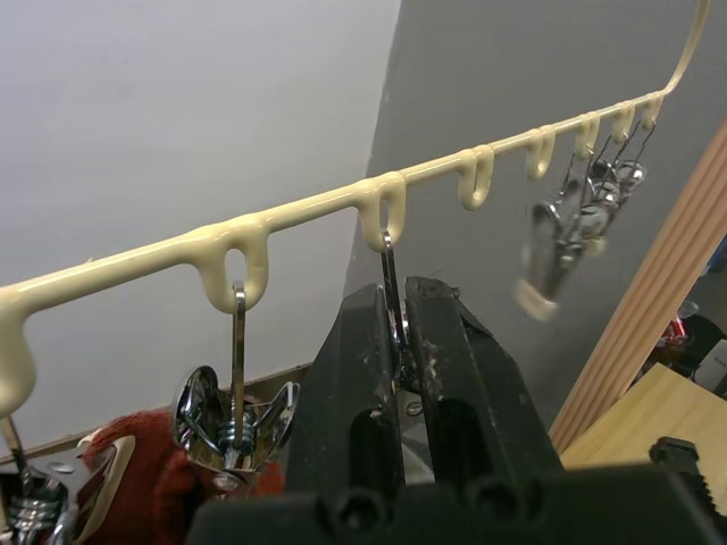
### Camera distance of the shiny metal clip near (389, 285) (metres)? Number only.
0.109

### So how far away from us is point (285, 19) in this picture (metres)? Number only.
0.668

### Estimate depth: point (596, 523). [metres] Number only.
0.045

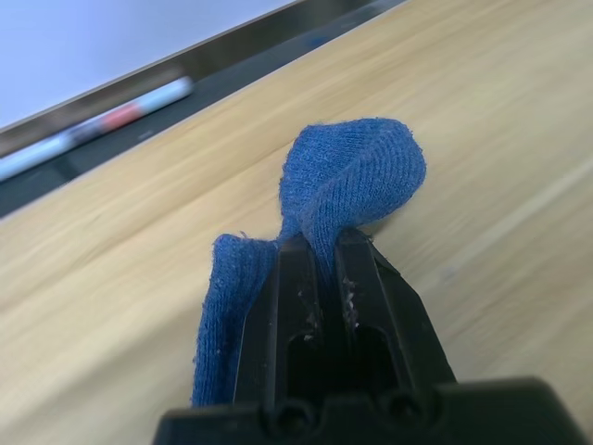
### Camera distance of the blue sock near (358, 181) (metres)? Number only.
0.097

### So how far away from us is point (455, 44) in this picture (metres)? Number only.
0.193

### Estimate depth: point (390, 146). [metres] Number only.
0.102

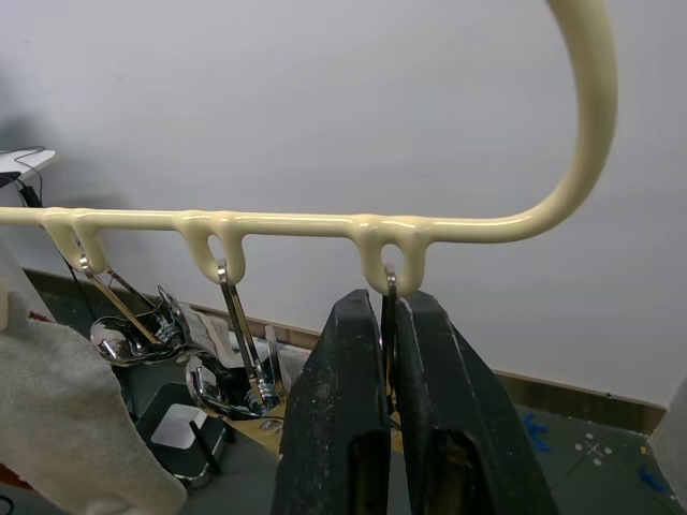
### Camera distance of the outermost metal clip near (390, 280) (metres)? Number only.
0.096

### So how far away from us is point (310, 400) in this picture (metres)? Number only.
0.065

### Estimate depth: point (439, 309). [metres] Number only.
0.083

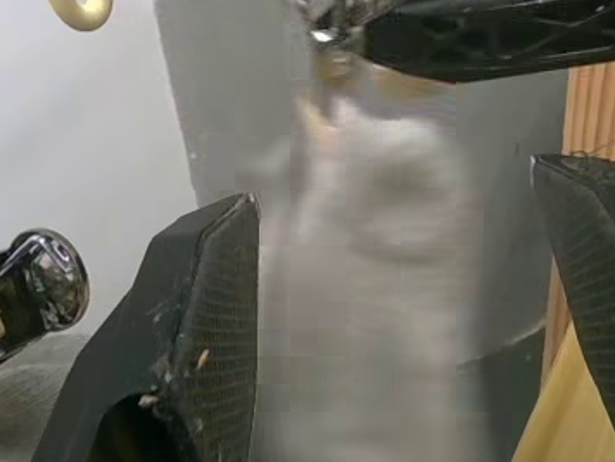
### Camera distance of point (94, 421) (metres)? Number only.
0.066

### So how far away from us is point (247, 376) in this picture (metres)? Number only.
0.092

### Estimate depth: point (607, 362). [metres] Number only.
0.079

